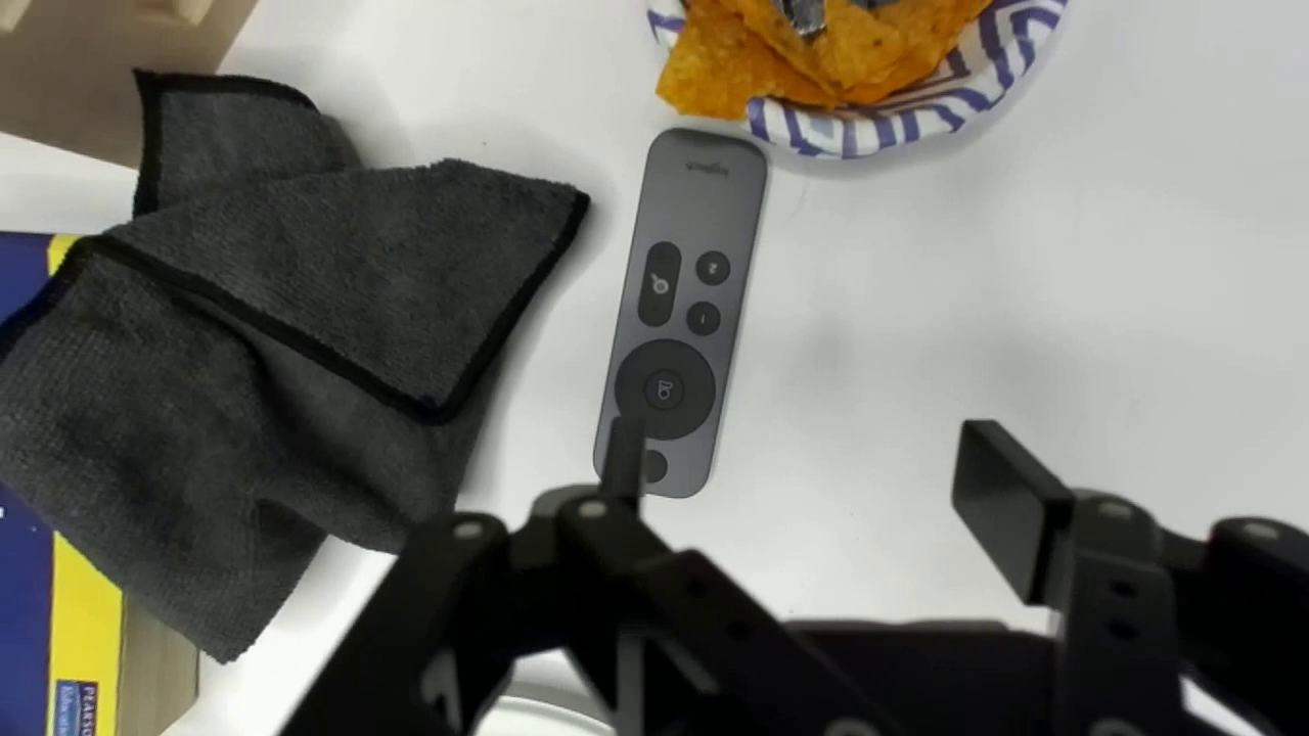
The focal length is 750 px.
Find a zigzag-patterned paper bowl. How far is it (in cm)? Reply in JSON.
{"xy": [863, 131], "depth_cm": 25.4}
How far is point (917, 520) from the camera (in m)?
0.30
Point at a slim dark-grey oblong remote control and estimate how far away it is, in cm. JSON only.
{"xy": [682, 306], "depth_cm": 29.4}
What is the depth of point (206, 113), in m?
0.26
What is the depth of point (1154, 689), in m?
0.07
